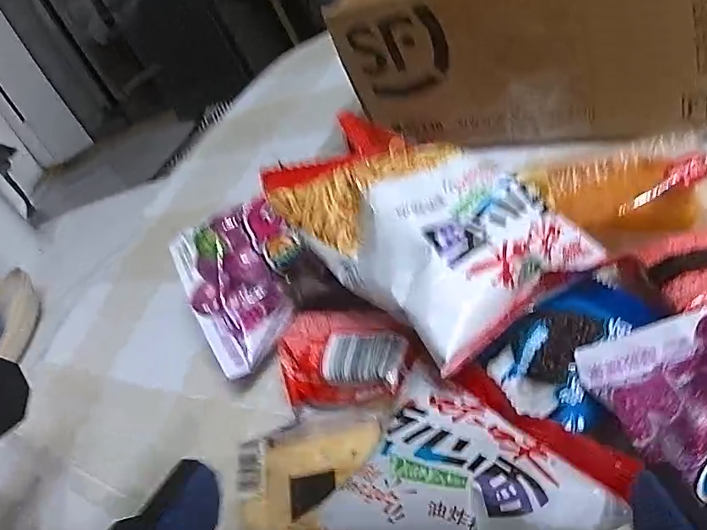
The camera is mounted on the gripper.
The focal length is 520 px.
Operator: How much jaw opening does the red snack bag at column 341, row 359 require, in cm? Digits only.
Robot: 3.6
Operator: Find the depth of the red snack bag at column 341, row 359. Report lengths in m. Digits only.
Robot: 0.190
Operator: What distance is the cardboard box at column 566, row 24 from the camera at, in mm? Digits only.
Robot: 204
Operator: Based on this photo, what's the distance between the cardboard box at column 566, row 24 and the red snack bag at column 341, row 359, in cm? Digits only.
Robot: 18.0
